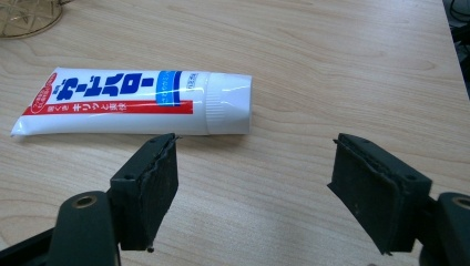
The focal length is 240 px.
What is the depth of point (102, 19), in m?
0.235
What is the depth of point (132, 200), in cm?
6.5
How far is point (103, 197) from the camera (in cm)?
6.5
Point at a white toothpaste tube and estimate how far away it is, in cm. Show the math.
Pixel: (90, 101)
Endpoints: (131, 70), (131, 133)
Size in pixels = 133 − 70 = 63 px
Actual size ≈ 4.0 cm
Distance = focal length × actual size ÷ size in pixels = 240 × 4.0 ÷ 63 = 15.2 cm
